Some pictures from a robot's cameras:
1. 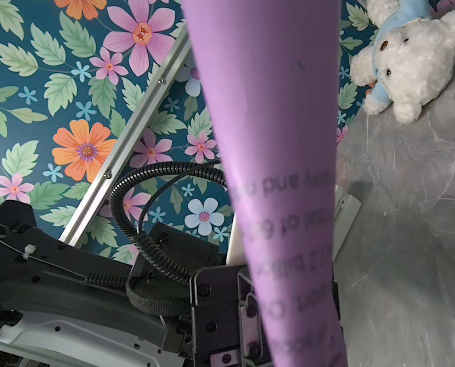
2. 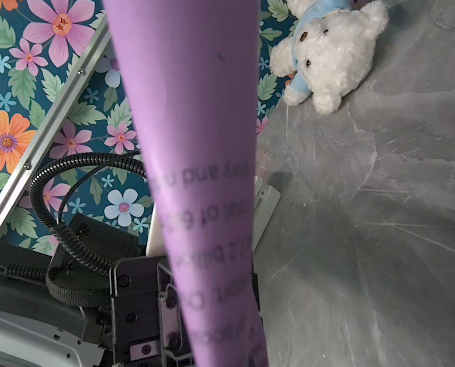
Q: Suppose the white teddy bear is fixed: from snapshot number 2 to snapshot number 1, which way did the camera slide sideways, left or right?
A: Left
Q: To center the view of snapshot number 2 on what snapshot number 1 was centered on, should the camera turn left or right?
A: Left
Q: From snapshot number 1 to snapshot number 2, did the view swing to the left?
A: No
